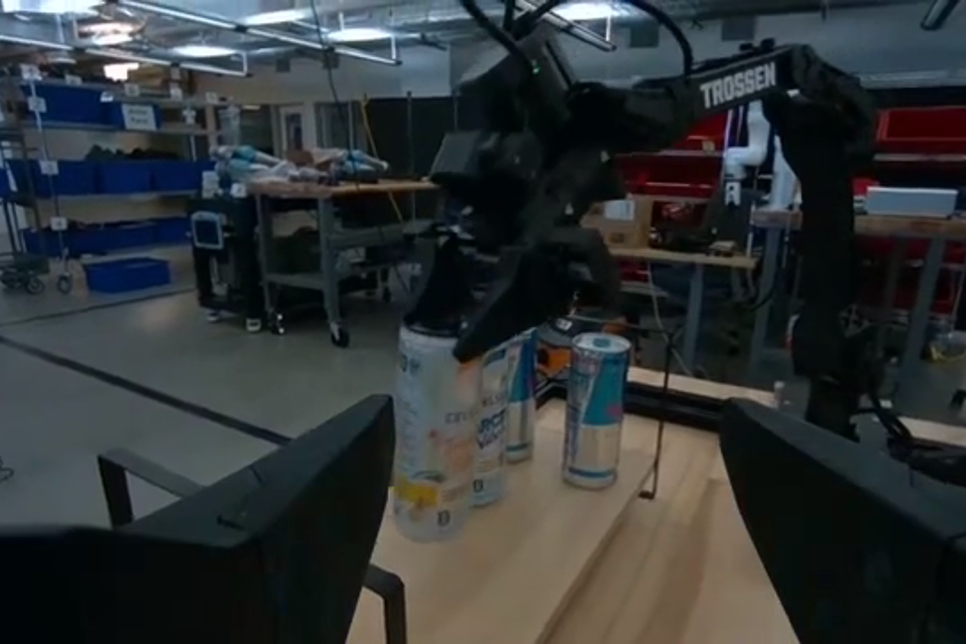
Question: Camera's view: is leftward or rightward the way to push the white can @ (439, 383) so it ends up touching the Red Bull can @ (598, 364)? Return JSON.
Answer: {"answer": "rightward"}

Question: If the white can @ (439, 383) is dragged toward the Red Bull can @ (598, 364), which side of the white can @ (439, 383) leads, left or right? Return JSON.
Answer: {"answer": "right"}

